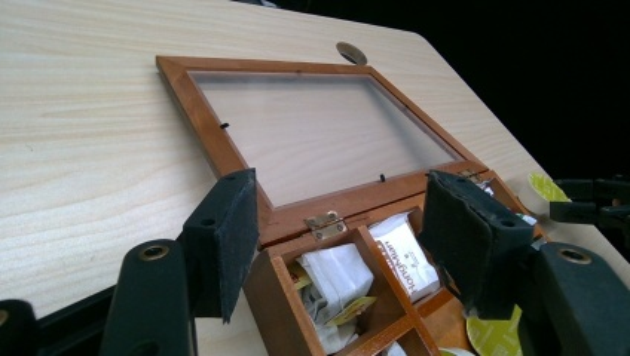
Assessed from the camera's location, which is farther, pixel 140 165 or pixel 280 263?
pixel 140 165

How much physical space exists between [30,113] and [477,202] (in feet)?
0.842

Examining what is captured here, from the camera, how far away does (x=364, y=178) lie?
0.306 metres

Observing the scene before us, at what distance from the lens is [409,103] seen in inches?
14.61

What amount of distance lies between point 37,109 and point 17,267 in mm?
107

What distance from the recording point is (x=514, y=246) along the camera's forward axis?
69mm

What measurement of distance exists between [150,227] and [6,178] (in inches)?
3.08

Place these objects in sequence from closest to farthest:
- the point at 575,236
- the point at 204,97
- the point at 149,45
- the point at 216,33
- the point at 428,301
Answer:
the point at 428,301, the point at 204,97, the point at 149,45, the point at 216,33, the point at 575,236

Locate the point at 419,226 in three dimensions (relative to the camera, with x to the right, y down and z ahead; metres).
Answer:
(0.077, 0.035, 0.237)

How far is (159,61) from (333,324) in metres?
0.234

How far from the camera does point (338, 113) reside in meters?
0.350

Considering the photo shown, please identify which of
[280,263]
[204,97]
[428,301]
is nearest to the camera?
[280,263]

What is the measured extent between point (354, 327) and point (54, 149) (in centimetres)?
21.5

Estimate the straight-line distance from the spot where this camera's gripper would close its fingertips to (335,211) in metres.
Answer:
0.090

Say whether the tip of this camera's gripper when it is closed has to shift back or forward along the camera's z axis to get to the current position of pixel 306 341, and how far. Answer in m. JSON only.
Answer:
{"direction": "forward", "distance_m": 0.033}

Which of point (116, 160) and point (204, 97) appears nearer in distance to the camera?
point (116, 160)

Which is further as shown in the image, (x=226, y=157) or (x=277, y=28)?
(x=277, y=28)

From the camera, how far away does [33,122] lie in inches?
7.87

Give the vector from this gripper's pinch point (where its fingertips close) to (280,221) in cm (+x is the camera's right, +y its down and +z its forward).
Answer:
(-2.9, 1.7, 6.8)

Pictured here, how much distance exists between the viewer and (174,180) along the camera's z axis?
22.0cm

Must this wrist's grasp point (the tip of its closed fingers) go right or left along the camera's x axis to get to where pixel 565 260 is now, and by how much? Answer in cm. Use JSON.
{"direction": "right", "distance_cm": 3.9}

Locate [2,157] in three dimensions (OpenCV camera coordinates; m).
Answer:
(-0.177, -0.011, 0.181)

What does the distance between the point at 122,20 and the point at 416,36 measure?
50.2cm

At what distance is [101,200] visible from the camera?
0.191 meters

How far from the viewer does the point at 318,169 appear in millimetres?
286

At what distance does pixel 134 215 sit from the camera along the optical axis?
195 millimetres

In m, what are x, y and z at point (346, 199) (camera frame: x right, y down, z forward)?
(0.021, 0.014, 0.215)
